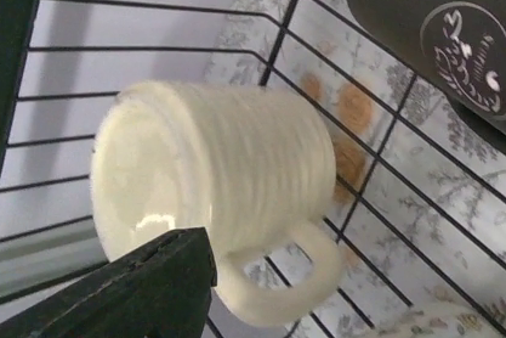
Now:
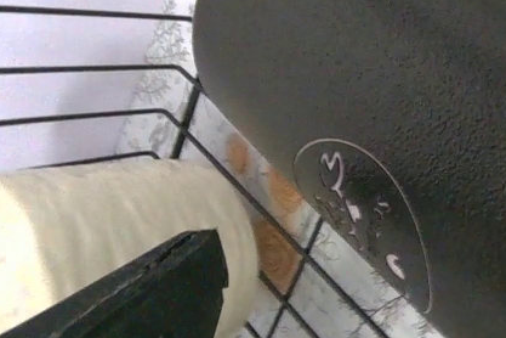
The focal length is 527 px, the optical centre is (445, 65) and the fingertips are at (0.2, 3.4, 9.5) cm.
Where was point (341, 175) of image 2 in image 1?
[459, 26]
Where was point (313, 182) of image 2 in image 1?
[437, 37]
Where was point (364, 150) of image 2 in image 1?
[477, 6]
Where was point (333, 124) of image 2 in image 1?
out of view
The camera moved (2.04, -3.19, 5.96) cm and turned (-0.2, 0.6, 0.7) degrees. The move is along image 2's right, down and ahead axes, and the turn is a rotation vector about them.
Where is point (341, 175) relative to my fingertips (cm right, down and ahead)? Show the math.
Same point in image 1: (459, 26)
Lens distortion: small
Without the rotation = (459, 26) rotated by (0.2, -0.6, -0.7) degrees = (453, 24)
Disparity in y = 24 - 175 = -151 px
Pixels from centre = 24 - 65 = -41 px
Depth = (focal length * move down - pixels from centre * move ahead) / disparity = (527 * (-3.19) - (-41) * 5.96) / (-151) = (-1681.13 - (-244.36)) / (-151) = -1436.77 / (-151) = 9.5 cm
Right of the camera = (x - centre x) * depth / focal length = (341 - 445) * 9.5 / 527 = -1.9 cm
Down from the camera = (y - centre y) * depth / focal length = (175 - 65) * 9.5 / 527 = 2.0 cm
Offset = (right, down, depth) - fingertips = (-1.9, 2.0, 9.5) - (0.2, 3.4, 9.5) = (-2.1, -1.4, 0.0) cm
Between the fingers? maybe
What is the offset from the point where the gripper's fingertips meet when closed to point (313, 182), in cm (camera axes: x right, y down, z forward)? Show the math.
Same point in image 1: (437, 37)
Lens distortion: small
Without the rotation = (437, 37) rotated by (0.2, -0.6, -0.7) degrees = (431, 35)
Disparity in y = 35 - 182 = -147 px
Pixels from centre = 35 - 65 = -30 px
Depth = (focal length * move down - pixels from centre * move ahead) / disparity = (527 * (-3.19) - (-30) * 5.96) / (-147) = (-1681.13 - (-178.8)) / (-147) = -1502.33 / (-147) = 10.2 cm
Right of the camera = (x - centre x) * depth / focal length = (313 - 445) * 10.2 / 527 = -2.6 cm
Down from the camera = (y - centre y) * depth / focal length = (182 - 65) * 10.2 / 527 = 2.3 cm
Offset = (right, down, depth) - fingertips = (-2.6, 2.3, 10.2) - (0.2, 3.4, 9.5) = (-2.8, -1.1, 0.7) cm
Between the fingers? maybe
